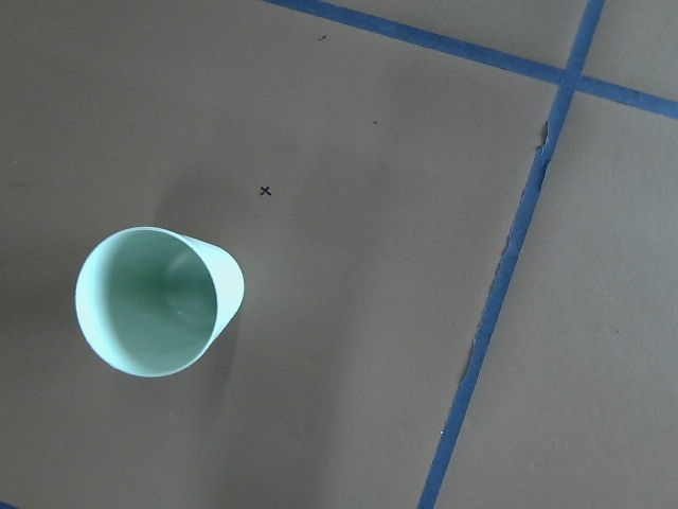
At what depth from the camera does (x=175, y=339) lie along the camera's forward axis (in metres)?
0.296

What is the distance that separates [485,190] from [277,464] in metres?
0.228

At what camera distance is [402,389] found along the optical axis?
1.053 ft

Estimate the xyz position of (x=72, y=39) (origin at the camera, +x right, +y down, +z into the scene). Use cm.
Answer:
(-18.1, -14.4, 33.0)

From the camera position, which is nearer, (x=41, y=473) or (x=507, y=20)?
(x=507, y=20)

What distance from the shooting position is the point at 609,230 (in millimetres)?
308

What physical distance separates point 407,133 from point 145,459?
0.282 metres

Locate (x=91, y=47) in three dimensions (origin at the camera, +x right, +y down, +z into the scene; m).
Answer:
(-0.168, -0.139, 0.329)

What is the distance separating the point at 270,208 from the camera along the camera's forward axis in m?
0.324

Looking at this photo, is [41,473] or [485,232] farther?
[41,473]

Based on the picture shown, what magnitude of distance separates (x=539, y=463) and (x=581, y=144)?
0.206m

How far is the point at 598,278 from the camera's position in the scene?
0.309 metres

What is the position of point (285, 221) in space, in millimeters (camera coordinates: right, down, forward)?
(-36, -21, 323)

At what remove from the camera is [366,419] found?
324 millimetres

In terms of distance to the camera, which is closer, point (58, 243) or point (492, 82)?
point (492, 82)

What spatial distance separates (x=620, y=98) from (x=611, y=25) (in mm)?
45

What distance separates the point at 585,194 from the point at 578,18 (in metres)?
0.110

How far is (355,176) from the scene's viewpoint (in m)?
0.319

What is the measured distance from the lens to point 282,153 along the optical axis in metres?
0.322

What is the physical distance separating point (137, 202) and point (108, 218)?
2.3 cm

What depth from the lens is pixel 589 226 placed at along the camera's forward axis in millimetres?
309
